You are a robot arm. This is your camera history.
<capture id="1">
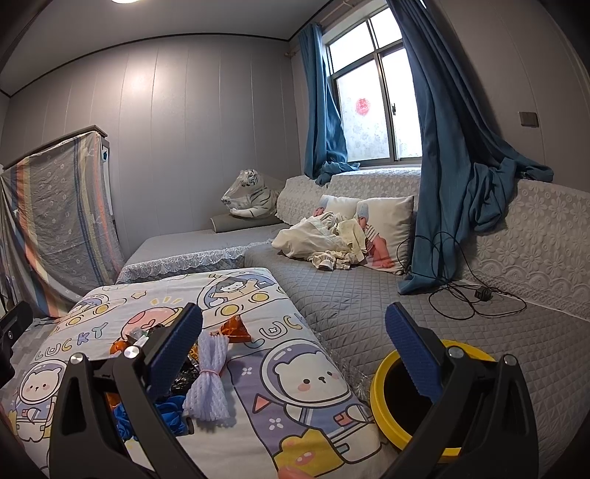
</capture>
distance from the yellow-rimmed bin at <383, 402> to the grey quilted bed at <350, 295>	0.57 meters
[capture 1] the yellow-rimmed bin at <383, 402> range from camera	0.24 meters
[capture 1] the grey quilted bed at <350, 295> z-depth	0.80 meters
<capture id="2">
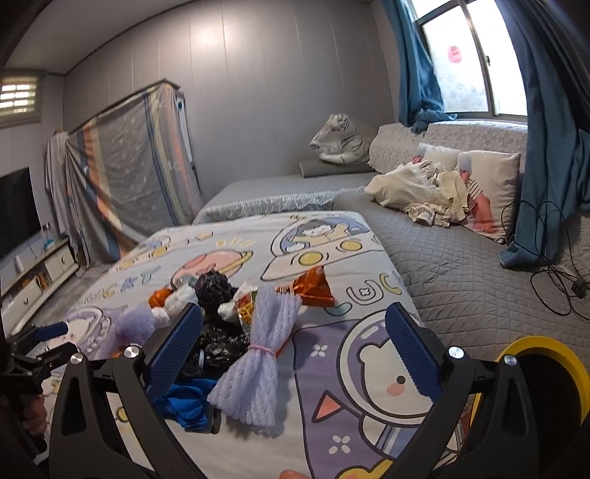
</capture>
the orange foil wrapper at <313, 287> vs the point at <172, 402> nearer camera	The point at <172, 402>
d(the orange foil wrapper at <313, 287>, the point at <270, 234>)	0.31 meters
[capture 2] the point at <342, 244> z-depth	0.46 meters
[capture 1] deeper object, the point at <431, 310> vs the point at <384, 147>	The point at <384, 147>
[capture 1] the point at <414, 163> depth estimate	1.52 meters
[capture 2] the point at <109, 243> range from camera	1.87 meters
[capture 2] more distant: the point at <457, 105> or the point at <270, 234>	The point at <457, 105>
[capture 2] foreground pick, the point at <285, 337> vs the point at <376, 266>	The point at <285, 337>
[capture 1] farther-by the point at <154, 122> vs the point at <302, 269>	0.78 meters
